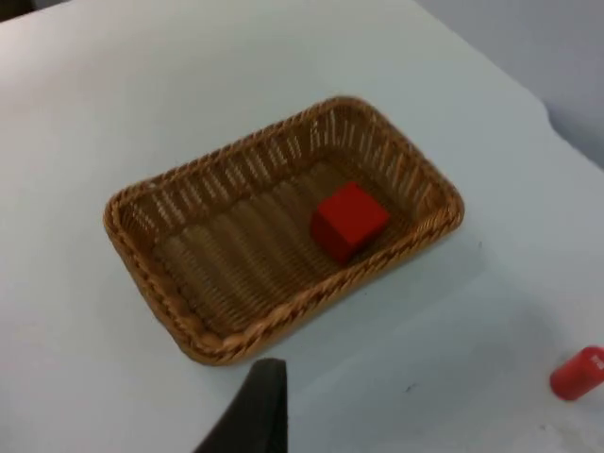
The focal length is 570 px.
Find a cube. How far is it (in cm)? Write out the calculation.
Pixel: (349, 220)
Endpoints: (320, 245), (373, 198)
Apparent size = √((373 - 320)² + (245 - 198)²) = 71 px
Physical size ≈ 6.7 cm
Distance from the camera = focal length · physical size / apparent size = 570 · 6.7 / 71 = 53.8 cm
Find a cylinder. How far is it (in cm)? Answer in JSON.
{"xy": [578, 373], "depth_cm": 46.7}
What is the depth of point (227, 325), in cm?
50.4
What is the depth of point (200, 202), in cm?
55.9
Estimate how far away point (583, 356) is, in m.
0.46
